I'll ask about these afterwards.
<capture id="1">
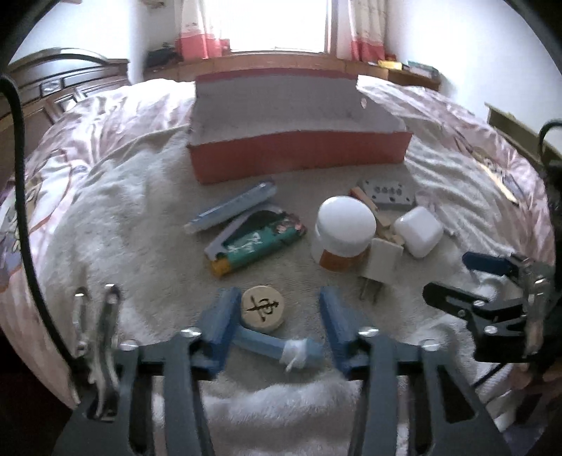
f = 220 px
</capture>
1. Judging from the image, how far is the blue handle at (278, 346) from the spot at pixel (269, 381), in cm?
2.8 centimetres.
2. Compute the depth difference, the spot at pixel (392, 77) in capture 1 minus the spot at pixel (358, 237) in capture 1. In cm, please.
154.6 centimetres.
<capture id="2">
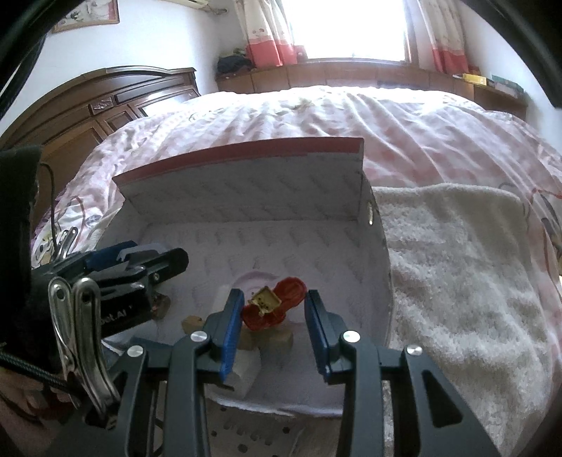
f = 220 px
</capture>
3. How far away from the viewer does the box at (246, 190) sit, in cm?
19.4 centimetres.
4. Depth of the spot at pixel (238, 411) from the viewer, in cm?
11.0 centimetres.
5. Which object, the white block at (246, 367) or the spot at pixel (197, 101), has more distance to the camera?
The spot at pixel (197, 101).
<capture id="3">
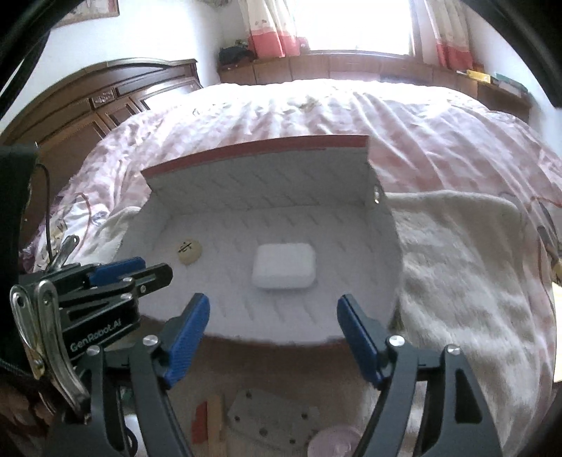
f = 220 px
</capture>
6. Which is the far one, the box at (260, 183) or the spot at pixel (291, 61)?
The spot at pixel (291, 61).
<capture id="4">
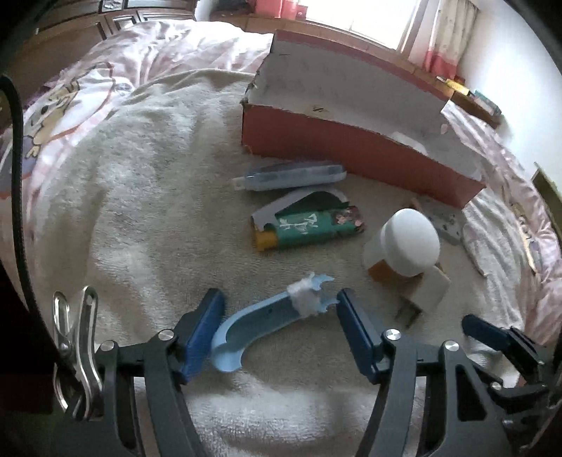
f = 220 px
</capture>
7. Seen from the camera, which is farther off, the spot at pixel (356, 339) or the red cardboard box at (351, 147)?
The red cardboard box at (351, 147).
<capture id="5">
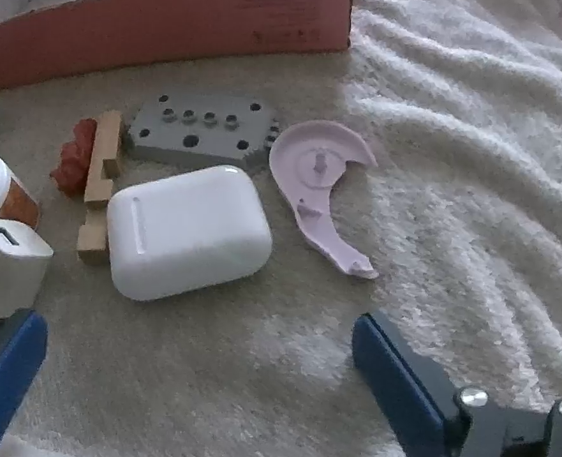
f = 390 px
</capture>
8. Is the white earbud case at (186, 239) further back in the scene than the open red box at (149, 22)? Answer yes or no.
No.
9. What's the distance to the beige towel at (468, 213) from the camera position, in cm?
14.5 centimetres.
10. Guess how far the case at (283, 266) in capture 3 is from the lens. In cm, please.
19.0 centimetres.
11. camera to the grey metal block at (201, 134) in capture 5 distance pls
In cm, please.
16.1 centimetres.
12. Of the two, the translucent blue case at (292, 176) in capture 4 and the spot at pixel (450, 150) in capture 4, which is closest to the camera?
The translucent blue case at (292, 176) in capture 4.
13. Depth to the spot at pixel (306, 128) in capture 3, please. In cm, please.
34.3 centimetres.
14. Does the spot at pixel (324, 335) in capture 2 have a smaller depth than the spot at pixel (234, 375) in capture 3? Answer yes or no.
Yes.
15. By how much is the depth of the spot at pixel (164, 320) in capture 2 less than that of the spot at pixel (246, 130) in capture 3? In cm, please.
20.2 centimetres.
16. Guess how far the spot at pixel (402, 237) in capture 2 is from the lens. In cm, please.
17.2 centimetres.
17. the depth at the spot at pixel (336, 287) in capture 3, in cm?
17.9 centimetres.
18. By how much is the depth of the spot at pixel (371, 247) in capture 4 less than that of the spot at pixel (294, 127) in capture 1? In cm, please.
16.5 centimetres.
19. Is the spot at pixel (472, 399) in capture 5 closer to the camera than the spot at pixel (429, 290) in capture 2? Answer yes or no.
Yes.
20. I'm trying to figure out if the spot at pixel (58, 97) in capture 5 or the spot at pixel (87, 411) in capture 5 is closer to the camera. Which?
The spot at pixel (87, 411) in capture 5.
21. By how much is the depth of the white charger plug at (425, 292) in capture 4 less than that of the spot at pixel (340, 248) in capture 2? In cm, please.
6.4 centimetres.
